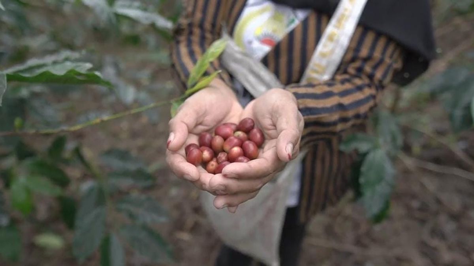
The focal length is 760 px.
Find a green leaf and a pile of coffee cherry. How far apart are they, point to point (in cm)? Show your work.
Green leaf: pixel (61, 75), depth ≈ 84.4 cm
Pile of coffee cherry: pixel (226, 146), depth ≈ 90.8 cm
Difference across the image ≈ 20.0 cm
Depth difference = 90.8 - 84.4 = 6.4 cm
Distance = √(difference across the image² + depth difference²) = √(20.0² + 6.4²) = 21.0 cm
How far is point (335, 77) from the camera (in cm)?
99.1
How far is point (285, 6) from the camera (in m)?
1.013
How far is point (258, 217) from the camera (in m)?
1.094
